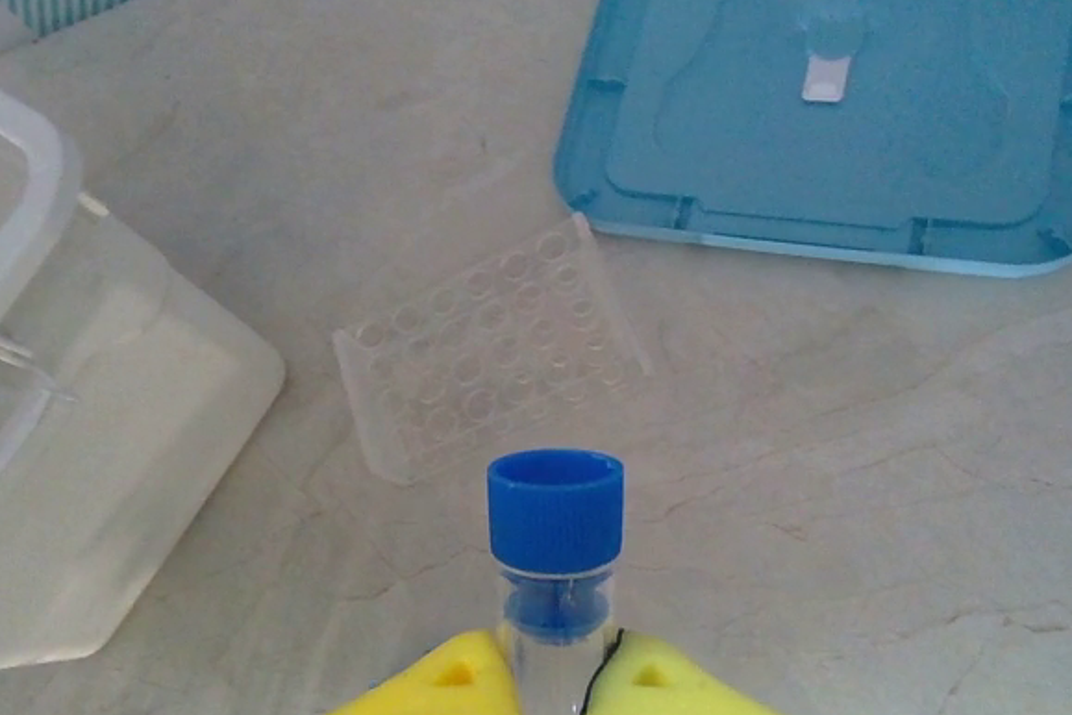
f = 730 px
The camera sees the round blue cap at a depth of 7.7 centimetres.
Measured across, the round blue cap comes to 1.5 centimetres.
